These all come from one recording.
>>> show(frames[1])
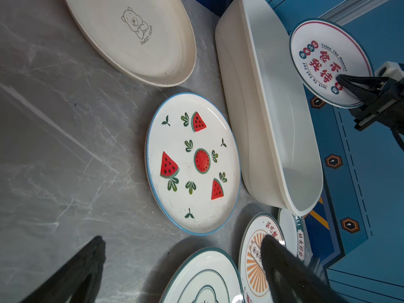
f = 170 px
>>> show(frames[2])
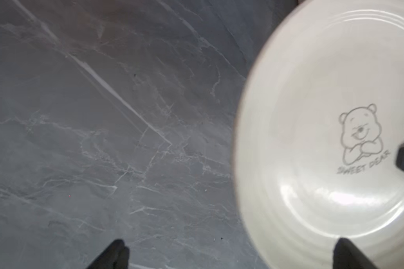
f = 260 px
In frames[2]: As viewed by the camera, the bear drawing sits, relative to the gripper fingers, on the right.
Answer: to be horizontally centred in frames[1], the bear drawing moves right.
